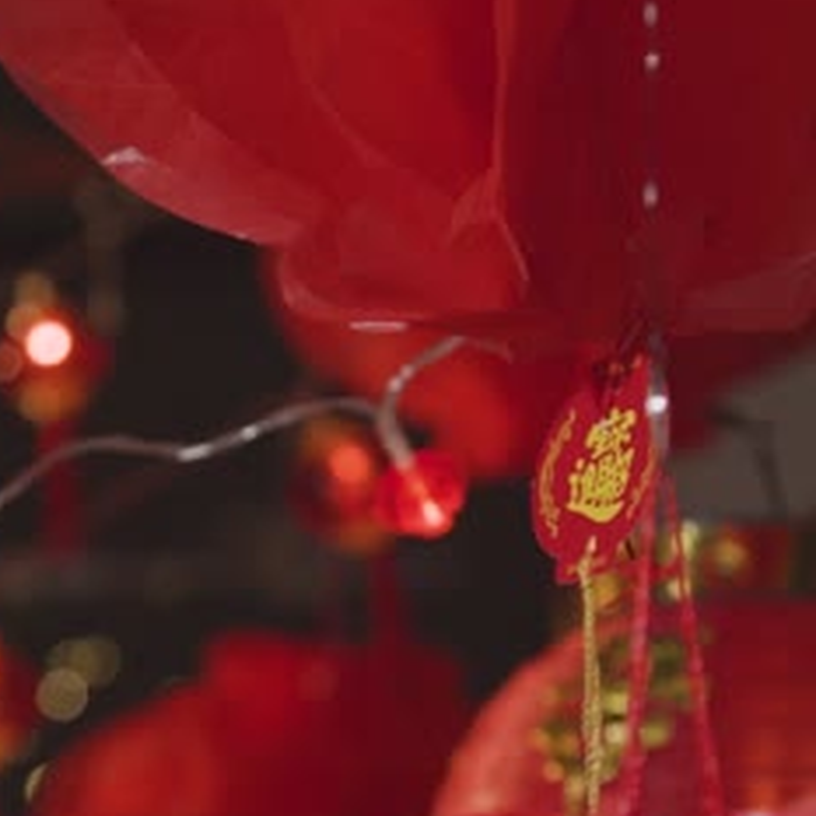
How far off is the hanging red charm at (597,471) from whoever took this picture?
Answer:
Approximately 40.7 inches
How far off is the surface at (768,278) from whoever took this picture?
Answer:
Approximately 40.7 inches
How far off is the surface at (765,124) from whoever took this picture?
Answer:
Approximately 40.9 inches
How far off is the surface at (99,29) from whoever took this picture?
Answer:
Approximately 41.7 inches
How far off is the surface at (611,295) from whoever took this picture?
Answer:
Approximately 41.2 inches
